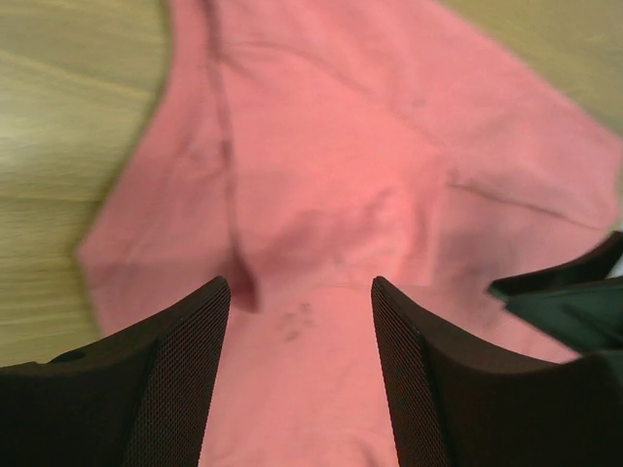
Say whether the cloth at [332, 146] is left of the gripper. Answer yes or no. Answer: no
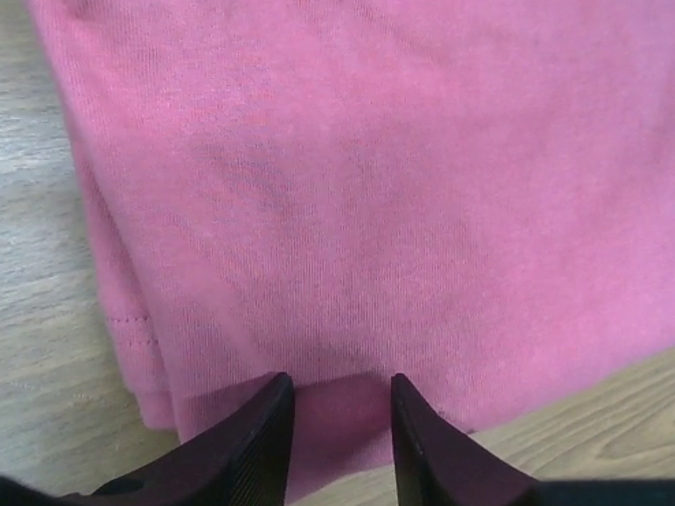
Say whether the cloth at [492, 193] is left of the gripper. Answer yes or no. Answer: no
